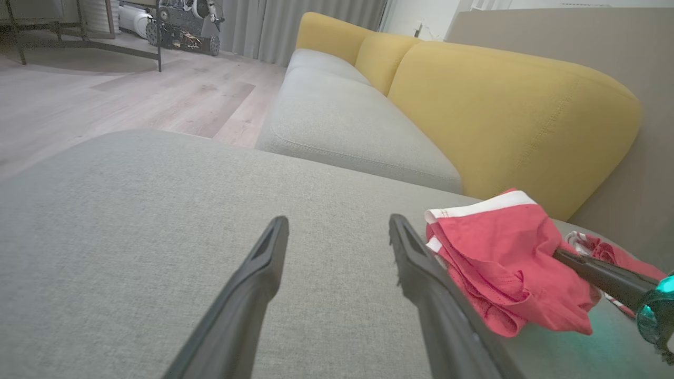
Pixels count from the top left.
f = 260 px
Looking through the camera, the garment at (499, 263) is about 0.238 meters away.
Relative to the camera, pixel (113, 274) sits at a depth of 0.185 meters.
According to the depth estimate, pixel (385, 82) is 1.625 meters from the camera.
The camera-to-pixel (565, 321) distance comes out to 0.192 meters.
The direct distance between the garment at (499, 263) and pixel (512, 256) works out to 0.018 meters.
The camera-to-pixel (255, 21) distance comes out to 3.061 meters.
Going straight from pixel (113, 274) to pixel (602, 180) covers 0.996 meters.
